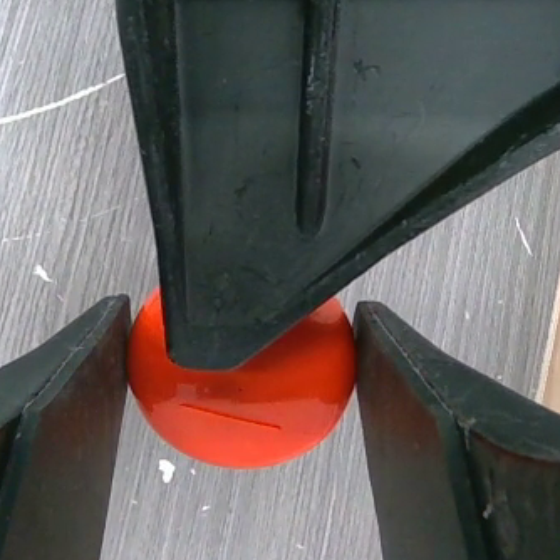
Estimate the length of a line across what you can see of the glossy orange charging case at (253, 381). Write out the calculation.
Real size ~ 4.6 cm
Opposite edges: (129, 375), (353, 387)
Size in pixels = sqrt((353 - 129)**2 + (387 - 375)**2) = 224 px
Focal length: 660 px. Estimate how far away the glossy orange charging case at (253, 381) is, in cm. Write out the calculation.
Distance from the camera = focal length * real size / size in pixels = 660 * 4.6 / 224 = 13.6 cm
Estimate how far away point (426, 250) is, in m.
0.360
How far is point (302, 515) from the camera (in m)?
0.327
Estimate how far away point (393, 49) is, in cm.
8.5
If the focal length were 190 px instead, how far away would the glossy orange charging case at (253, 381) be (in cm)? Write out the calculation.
Distance from the camera = focal length * real size / size in pixels = 190 * 4.6 / 224 = 3.9 cm
